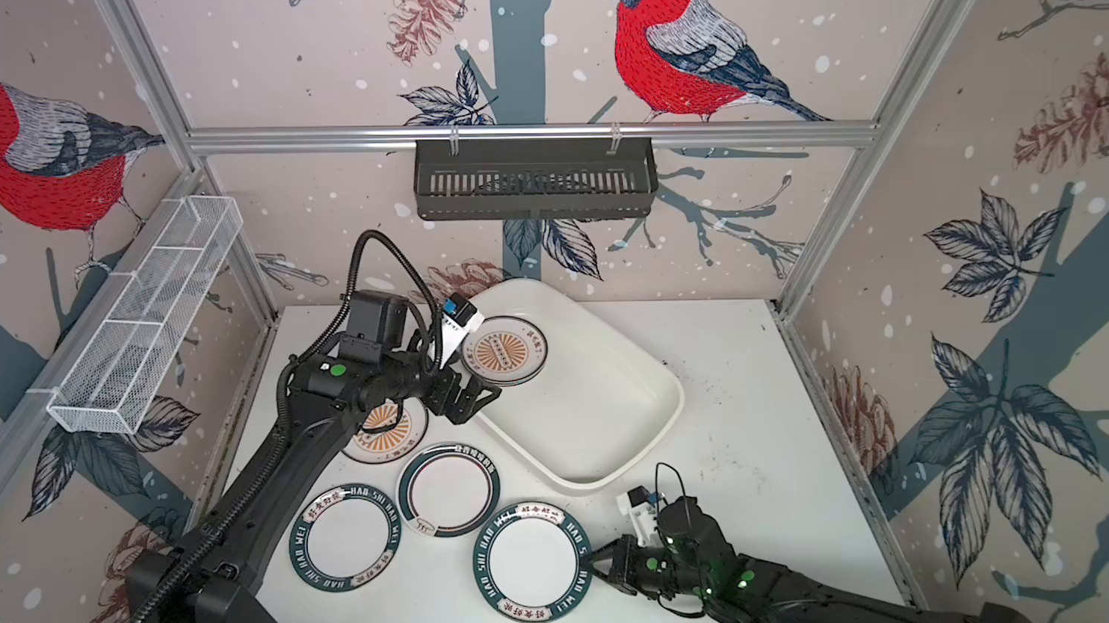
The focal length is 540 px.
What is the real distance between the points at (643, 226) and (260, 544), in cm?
92.2
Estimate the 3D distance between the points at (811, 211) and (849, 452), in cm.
47.8
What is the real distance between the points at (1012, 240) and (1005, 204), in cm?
5.1
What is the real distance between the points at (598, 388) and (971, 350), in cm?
56.6
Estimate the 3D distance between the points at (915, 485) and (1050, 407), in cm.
27.5
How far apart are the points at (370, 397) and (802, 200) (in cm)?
94.8
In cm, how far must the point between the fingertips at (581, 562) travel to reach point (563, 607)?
7.2
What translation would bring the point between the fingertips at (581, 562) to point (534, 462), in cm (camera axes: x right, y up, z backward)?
-6.5, 13.5, -7.4
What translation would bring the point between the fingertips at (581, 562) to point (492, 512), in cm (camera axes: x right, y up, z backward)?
-13.5, 4.7, -9.5
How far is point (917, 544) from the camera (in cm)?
89.3
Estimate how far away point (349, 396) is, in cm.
53.6
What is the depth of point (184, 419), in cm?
97.5
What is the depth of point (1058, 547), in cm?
65.0
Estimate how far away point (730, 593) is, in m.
0.635
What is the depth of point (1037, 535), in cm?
67.4
